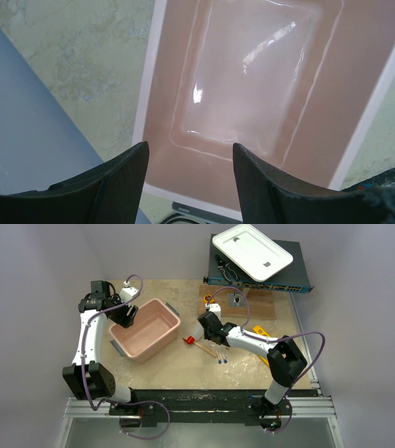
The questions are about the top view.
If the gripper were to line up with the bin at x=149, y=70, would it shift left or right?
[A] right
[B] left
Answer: B
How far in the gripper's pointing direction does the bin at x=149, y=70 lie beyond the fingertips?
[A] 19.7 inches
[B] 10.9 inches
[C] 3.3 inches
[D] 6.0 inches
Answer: C
